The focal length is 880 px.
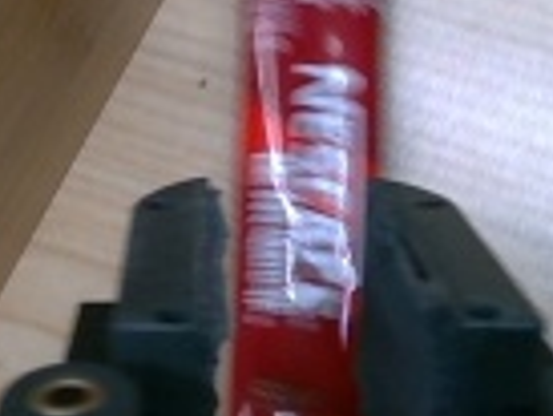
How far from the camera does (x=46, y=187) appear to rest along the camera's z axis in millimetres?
146

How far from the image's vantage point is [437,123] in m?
0.143

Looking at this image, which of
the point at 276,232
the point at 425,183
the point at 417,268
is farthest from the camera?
the point at 425,183

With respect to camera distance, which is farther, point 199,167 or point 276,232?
point 199,167

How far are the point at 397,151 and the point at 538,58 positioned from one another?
2.7cm

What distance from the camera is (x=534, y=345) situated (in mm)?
74

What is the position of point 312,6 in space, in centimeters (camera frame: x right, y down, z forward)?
(0.5, -2.8, 12.4)

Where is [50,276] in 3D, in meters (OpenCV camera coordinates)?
(-0.038, 0.011, 0.144)

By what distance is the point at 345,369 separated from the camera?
96mm

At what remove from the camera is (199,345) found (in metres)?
0.074

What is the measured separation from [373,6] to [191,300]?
64 millimetres

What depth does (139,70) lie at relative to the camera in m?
0.154

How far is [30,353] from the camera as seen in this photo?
14.1 centimetres

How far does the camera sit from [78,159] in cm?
15.0

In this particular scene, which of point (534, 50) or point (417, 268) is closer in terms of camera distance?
point (417, 268)

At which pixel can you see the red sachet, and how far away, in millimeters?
(304, 187), 108 millimeters

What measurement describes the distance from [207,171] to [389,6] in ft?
0.137
